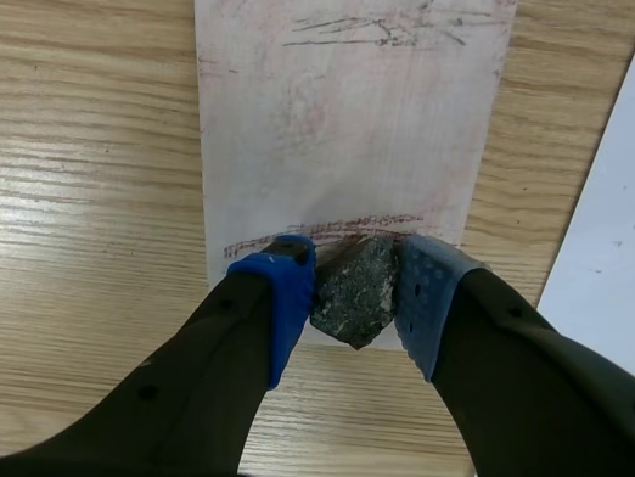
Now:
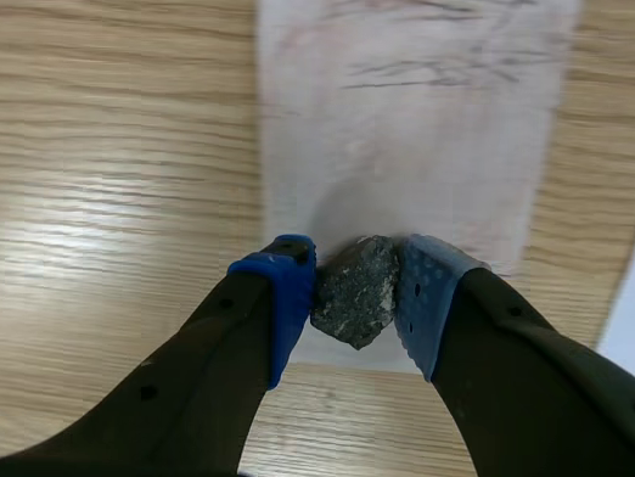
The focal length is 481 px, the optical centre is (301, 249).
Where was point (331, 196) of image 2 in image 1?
[274, 162]
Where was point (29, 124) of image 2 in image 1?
out of view
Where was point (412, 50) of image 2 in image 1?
[359, 6]
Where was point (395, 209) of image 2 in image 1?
[341, 176]
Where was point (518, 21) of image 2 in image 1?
out of view
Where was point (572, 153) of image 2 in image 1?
[515, 123]
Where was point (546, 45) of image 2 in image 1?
[493, 7]
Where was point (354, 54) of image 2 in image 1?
[298, 7]
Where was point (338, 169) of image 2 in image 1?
[281, 133]
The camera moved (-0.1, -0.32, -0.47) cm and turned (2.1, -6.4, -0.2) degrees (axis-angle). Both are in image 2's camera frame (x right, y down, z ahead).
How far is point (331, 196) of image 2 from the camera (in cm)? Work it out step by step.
Same point in image 1: (274, 162)
Lens distortion: small
Corrected for the turn = (274, 162) rotated by (-2.1, 6.4, 0.2) degrees = (328, 180)
Parallax in y = 180 - 196 = -16 px
Pixels from centre = 180 - 249 = -69 px
Depth = (focal length * move down - pixels from centre * move ahead) / parallax = (481 * (-0.32) - (-69) * (-0.47)) / (-16) = (-153.92 - 32.43) / (-16) = -186.35 / (-16) = 11.6 cm
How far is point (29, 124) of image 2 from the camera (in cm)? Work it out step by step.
Same point in image 1: out of view, so can't triangulate
Depth ≈ 12.7 cm
